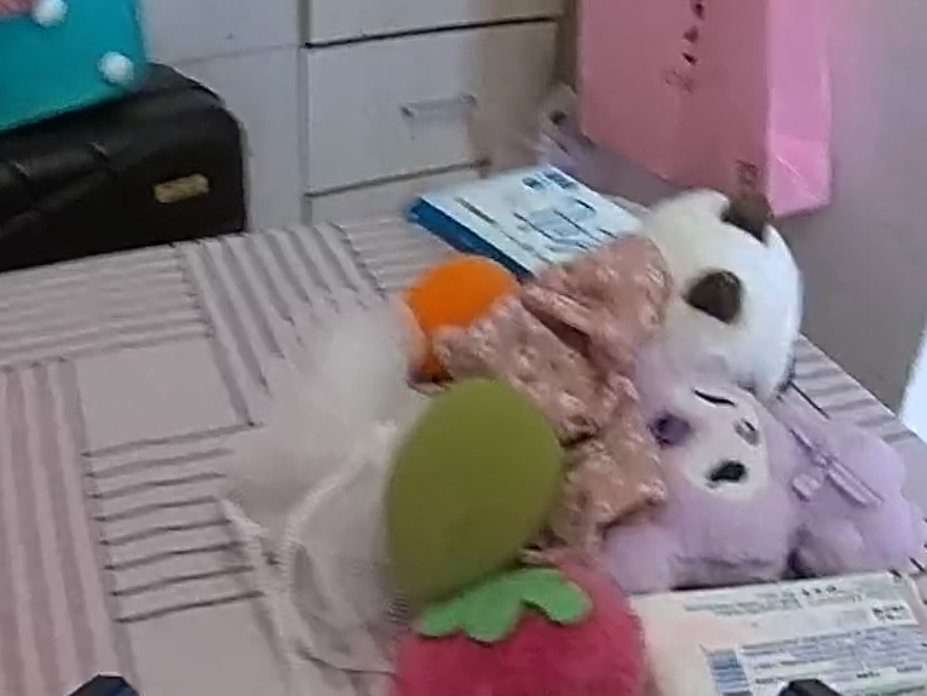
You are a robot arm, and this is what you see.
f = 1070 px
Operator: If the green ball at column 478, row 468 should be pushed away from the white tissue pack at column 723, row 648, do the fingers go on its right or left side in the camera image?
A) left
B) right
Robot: B)
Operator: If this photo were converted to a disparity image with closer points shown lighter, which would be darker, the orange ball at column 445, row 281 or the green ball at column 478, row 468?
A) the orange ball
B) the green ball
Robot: A)
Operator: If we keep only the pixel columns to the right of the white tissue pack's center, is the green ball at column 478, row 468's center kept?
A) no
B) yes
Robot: A)
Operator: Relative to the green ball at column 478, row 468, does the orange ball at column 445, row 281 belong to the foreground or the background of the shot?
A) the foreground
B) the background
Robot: B)
